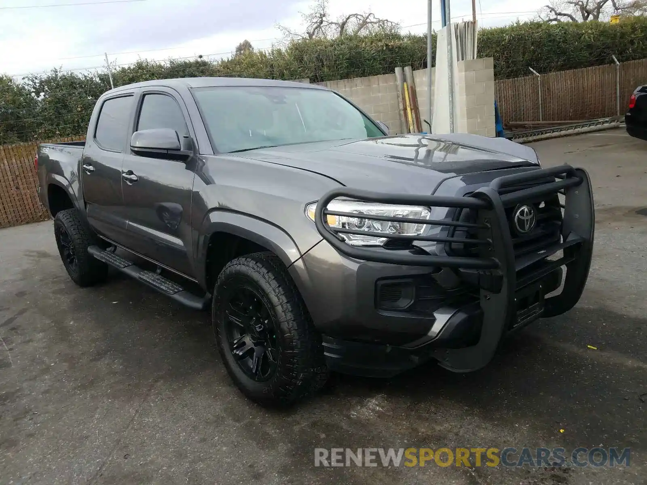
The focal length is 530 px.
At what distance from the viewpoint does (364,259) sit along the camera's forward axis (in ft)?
7.16

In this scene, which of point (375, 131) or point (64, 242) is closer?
point (375, 131)

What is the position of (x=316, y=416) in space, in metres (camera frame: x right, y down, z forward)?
(-0.03, 0.91, 2.76)

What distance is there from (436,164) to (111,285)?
3.99m

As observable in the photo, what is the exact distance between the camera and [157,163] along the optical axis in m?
3.54

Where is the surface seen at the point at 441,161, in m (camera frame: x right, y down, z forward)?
(0.60, -0.41, 2.68)

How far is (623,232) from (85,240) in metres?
5.38

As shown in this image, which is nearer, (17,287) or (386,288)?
(386,288)

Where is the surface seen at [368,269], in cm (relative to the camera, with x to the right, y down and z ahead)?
(19, 12, 226)

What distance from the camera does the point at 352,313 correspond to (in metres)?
2.31

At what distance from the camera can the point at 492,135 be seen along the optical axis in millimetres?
10852

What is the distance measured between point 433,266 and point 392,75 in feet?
37.6

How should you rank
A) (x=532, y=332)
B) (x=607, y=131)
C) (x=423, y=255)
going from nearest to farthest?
(x=423, y=255), (x=532, y=332), (x=607, y=131)

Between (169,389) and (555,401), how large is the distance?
7.16ft

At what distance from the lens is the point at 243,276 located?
8.83 feet

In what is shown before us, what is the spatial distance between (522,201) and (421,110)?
429 inches

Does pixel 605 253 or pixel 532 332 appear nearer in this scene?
pixel 532 332

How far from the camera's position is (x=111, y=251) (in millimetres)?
4875

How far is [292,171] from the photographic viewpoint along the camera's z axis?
2.61m

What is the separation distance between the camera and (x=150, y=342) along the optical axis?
155 inches

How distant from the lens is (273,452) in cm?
250

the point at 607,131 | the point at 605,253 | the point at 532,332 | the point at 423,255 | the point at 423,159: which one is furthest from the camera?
the point at 607,131

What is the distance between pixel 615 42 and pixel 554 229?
1753 centimetres
